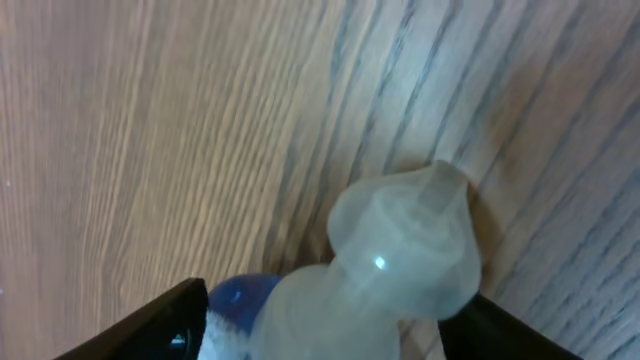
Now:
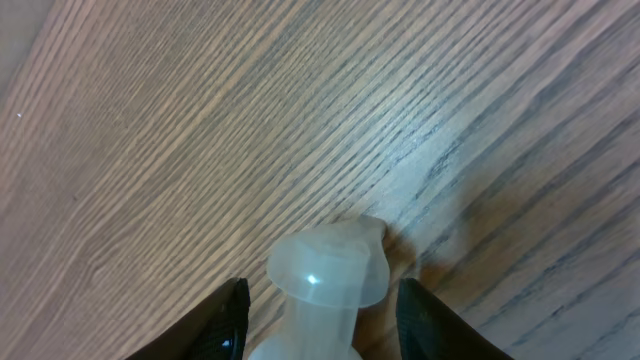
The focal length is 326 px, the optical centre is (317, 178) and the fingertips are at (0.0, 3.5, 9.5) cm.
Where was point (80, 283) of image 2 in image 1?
[114, 304]
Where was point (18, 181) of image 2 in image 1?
[34, 240]
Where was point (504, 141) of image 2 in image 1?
out of view
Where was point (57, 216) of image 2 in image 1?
[73, 257]
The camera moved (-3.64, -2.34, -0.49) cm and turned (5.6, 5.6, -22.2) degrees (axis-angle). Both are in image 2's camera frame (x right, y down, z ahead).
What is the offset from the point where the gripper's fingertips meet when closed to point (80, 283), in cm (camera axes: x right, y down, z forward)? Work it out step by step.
Same point in image 1: (114, 304)
Lens distortion: small
With the camera's turn undone = (114, 304) rotated by (-5.6, -5.6, 22.2) degrees = (16, 249)
Disparity in x = 16 − 80 = -64 px
Pixels from centre = 16 − 317 = -301 px
Depth = (focal length × move right − pixels from centre × move ahead) ÷ disparity = (326 × (-3.64) − (-301) × (-0.49)) ÷ (-64) = (-1186.64 − 147.49) ÷ (-64) = -1334.13 ÷ (-64) = 20.8 cm
Right of the camera ≈ -15.3 cm
Down from the camera ≈ 6.8 cm
From the fingertips = (right, down, depth) − fingertips = (-15.3, 6.8, 20.8) − (0.0, 3.5, 9.5) = (-15.3, 3.3, 11.3) cm
Between the fingers? no
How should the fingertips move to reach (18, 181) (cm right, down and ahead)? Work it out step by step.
Same point in image 1: (34, 240)
Lens distortion: small
With the camera's turn undone = (34, 240) rotated by (-5.6, -5.6, 22.2) degrees = (-38, 149)
Disparity in x = -38 − 18 = -56 px
Pixels from centre = -38 − 317 = -355 px
Depth = (focal length × move right − pixels from centre × move ahead) ÷ disparity = (326 × (-3.64) − (-355) × (-0.49)) ÷ (-56) = (-1186.64 − 173.95) ÷ (-56) = -1360.59 ÷ (-56) = 24.3 cm
Right of the camera ≈ -22.6 cm
Down from the camera ≈ 0.2 cm
From the fingertips = (right, down, depth) − fingertips = (-22.6, 0.2, 24.3) − (0.0, 3.5, 9.5) = (-22.6, -3.3, 14.8) cm
Between the fingers? no
